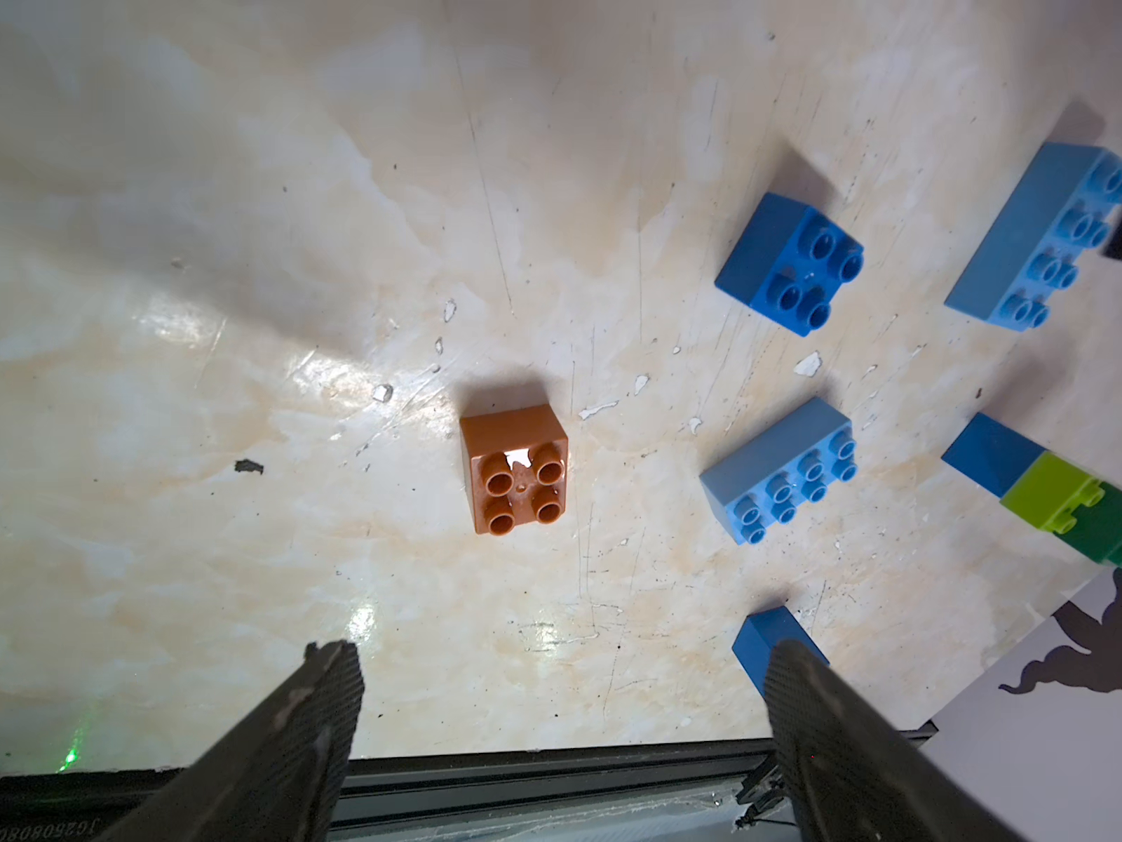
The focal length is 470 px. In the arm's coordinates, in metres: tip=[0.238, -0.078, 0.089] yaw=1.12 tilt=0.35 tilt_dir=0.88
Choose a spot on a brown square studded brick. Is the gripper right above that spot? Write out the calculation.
Brown square studded brick: pixel (517, 451)
Where the gripper would land: (493, 486)
Offset right in the picture ≈ 0.009 m
Offset up in the picture ≈ 0.007 m
Picture right, in the arm's axes = (cos(yaw), sin(yaw)) = (cos(1.12), sin(1.12)) = (0.436, 0.900)
Picture up, in the arm's axes = (-sin(yaw), cos(yaw)) = (-0.900, 0.436)
Move = offset right × picture right + offset up × picture up = 0.009 × (0.436, 0.900) + 0.007 × (-0.900, 0.436) = (-0.002, 0.011) m
Goal = tip + move = (0.238, -0.078) + (-0.002, 0.011) = (0.236, -0.067) m
Distance to move = √((-0.002)² + 0.011²) = 0.011 m
Lined up (within 0.02 m)? 0.011 < 0.02, so yes
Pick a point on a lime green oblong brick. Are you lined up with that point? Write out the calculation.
Lime green oblong brick: pixel (1054, 486)
Where the gripper would land: (493, 486)
Offset right in the picture ≈ 0.260 m
Offset up in the picture ≈ -0.056 m
Picture right, in the arm's axes = (cos(yaw), sin(yaw)) = (cos(1.12), sin(1.12)) = (0.436, 0.900)
Picture up, in the arm's axes = (-sin(yaw), cos(yaw)) = (-0.900, 0.436)
Move = offset right × picture right + offset up × picture up = 0.260 × (0.436, 0.900) + (-0.056) × (-0.900, 0.436) = (0.164, 0.210) m
Goal = tip + move = (0.238, -0.078) + (0.164, 0.210) = (0.402, 0.132) m
Distance to move = √(0.164² + 0.210²) = 0.266 m
Lined up (within 0.02 m)? 0.266 ≥ 0.02, so no
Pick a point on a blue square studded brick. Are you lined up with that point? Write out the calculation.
Blue square studded brick: pixel (792, 261)
Where the gripper would land: (493, 486)
Offset right in the picture ≈ 0.098 m
Offset up in the picture ≈ 0.053 m
Picture right, in the arm's axes = (cos(yaw), sin(yaw)) = (cos(1.12), sin(1.12)) = (0.436, 0.900)
Picture up, in the arm's axes = (-sin(yaw), cos(yaw)) = (-0.900, 0.436)
Move = offset right × picture right + offset up × picture up = 0.098 × (0.436, 0.900) + 0.053 × (-0.900, 0.436) = (-0.005, 0.111) m
Goal = tip + move = (0.238, -0.078) + (-0.005, 0.111) = (0.233, 0.033) m
Distance to move = √((-0.005)² + 0.111²) = 0.111 m
Lined up (within 0.02 m)? 0.111 ≥ 0.02, so no
